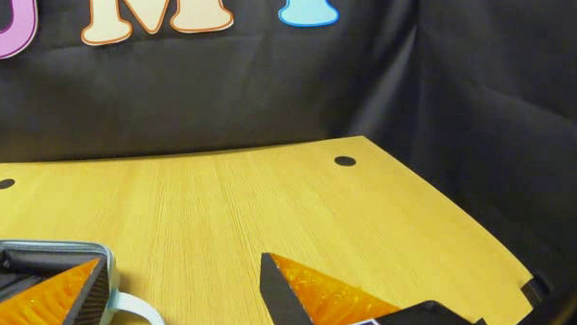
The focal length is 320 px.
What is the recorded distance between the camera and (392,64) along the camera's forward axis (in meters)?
0.90

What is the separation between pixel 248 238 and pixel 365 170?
37.9 cm

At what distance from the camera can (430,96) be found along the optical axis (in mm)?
954

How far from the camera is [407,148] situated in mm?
1076

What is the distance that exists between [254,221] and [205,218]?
0.292ft

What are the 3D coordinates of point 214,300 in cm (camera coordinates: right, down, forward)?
(-8.4, 21.6, 37.2)

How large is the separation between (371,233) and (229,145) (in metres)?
0.44

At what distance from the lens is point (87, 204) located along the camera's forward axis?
19.60 inches

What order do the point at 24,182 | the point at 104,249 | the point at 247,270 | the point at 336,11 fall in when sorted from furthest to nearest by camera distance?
the point at 336,11 > the point at 24,182 > the point at 247,270 > the point at 104,249

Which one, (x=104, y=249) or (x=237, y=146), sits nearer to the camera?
(x=104, y=249)

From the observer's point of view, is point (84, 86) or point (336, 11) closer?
point (84, 86)

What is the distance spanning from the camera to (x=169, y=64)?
61.5 cm

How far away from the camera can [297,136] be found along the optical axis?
0.85 metres

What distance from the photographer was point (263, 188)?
2.111ft

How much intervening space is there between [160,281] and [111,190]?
11.50 inches

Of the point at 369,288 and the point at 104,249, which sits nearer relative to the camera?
the point at 104,249

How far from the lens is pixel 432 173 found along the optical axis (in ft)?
3.37

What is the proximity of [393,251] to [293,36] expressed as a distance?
0.59 m

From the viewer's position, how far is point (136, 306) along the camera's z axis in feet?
0.94

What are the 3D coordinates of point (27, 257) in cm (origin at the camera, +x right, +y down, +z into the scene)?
(-33.3, 16.6, 28.3)

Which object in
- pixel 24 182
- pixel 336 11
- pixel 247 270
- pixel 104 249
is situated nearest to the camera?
pixel 104 249

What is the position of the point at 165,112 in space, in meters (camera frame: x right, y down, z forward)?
(-0.287, -0.133, 0.665)

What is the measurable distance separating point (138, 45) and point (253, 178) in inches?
16.81
